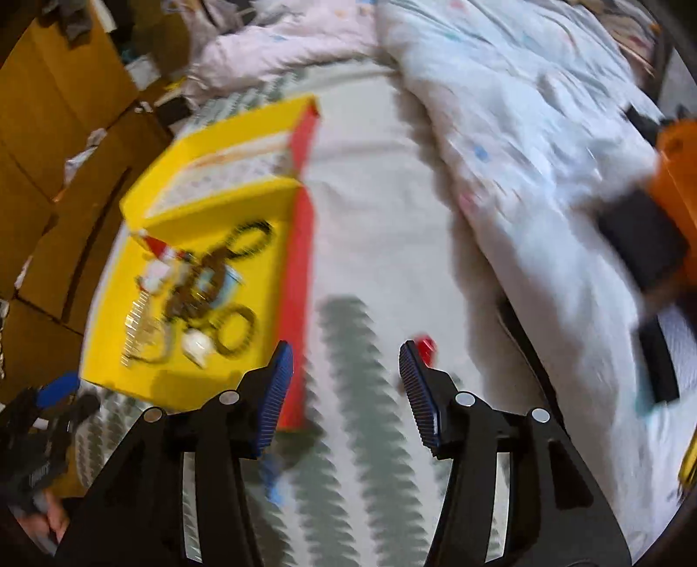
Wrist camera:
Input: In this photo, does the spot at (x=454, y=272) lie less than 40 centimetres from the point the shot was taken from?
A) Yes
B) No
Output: A) Yes
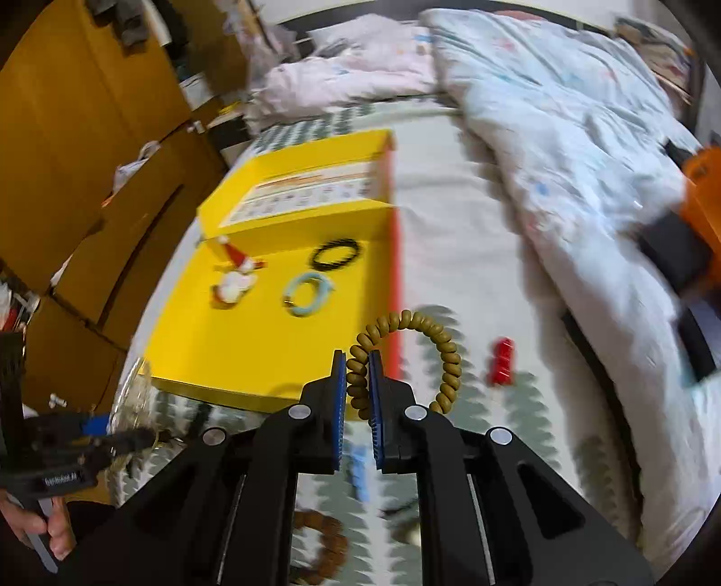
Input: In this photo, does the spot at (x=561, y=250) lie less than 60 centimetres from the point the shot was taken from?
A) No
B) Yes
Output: B) Yes
